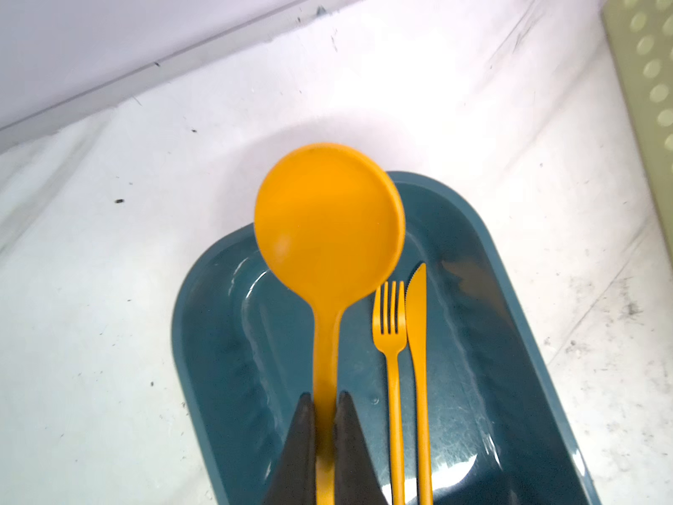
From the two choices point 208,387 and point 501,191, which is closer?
point 208,387

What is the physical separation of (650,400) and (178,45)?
41.9 cm

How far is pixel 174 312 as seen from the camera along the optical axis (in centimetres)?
13.9

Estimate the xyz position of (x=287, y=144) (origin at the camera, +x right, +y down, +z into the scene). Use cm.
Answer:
(-3.7, -7.5, 20.8)

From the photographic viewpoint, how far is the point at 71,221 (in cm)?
21.2

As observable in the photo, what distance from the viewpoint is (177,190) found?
20.9 cm

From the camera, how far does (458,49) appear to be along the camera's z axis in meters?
0.21

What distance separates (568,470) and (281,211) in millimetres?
171

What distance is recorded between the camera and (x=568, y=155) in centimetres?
20.2

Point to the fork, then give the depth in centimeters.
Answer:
(389,315), 19.6 centimeters

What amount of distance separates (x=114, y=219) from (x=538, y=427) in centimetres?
29.7

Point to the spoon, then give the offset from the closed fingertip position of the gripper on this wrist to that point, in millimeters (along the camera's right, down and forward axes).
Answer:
(328,222), offset (2, -57, -17)

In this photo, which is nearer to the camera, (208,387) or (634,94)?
(208,387)

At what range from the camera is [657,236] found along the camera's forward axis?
7.80 inches

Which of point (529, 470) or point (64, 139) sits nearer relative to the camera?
point (529, 470)

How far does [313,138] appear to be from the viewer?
8.17 inches

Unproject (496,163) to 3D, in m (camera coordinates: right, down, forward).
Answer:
(0.112, -0.059, 0.203)

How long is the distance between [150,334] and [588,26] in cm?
37.6

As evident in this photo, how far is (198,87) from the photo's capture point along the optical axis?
212 mm

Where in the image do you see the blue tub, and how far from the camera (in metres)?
(499, 306), 0.142 metres
